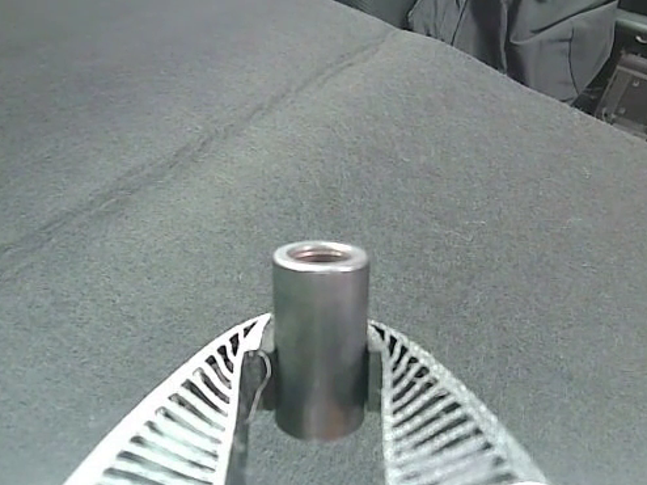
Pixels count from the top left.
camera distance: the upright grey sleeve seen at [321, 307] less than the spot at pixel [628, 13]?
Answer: yes
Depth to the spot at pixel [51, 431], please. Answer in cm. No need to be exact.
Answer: I'd say 23cm.
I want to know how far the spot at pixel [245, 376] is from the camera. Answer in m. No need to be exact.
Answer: It's about 0.11m away.
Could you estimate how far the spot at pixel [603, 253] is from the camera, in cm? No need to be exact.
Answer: Somewhere near 33cm.
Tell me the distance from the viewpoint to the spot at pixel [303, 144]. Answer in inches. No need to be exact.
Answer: It's 14in away.
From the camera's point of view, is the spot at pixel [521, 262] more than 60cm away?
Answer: no
